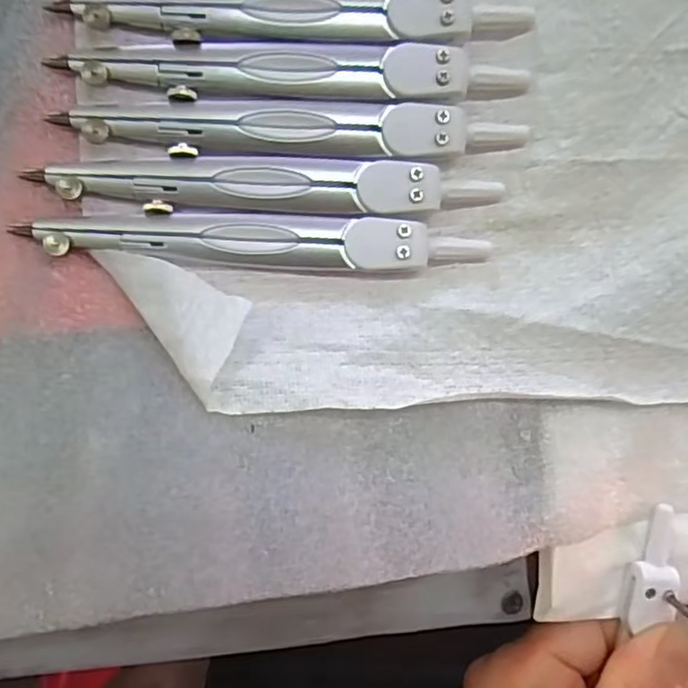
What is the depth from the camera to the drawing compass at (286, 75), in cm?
17.8
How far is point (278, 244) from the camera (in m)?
0.176
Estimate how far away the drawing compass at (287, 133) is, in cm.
17.9
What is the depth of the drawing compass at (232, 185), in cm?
17.9
